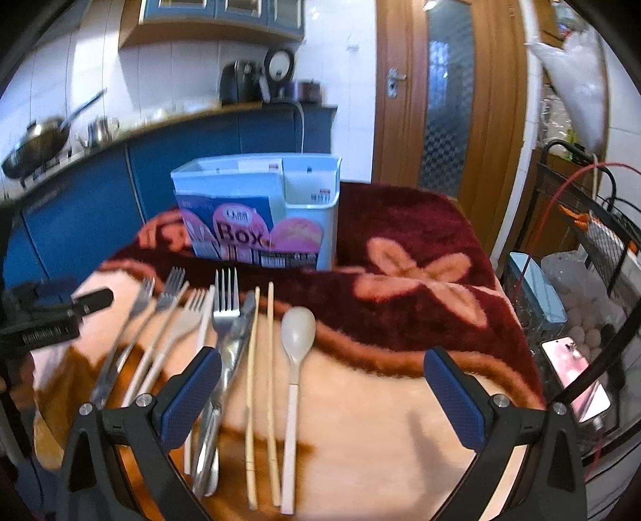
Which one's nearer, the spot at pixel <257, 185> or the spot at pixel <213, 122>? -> The spot at pixel <257, 185>.
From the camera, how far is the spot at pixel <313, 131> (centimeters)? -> 123.0 cm.
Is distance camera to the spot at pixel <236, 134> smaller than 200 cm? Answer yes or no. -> Yes.
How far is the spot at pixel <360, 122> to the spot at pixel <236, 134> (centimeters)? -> 83.6 cm.
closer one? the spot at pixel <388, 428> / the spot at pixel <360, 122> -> The spot at pixel <388, 428>.
